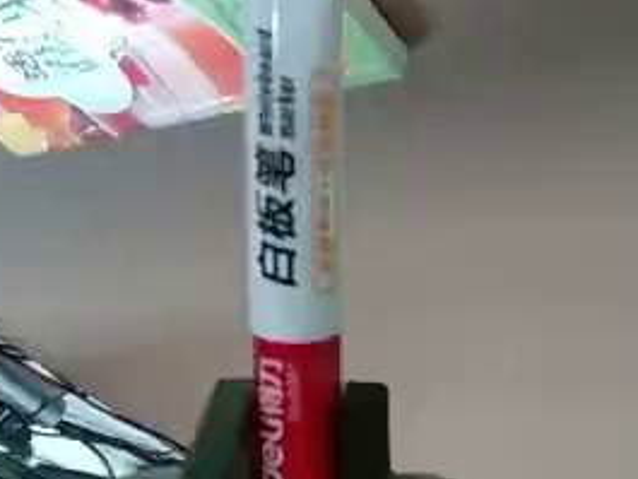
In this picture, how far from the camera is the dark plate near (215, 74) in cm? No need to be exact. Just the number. can't see any dark plate
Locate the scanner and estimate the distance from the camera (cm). not found
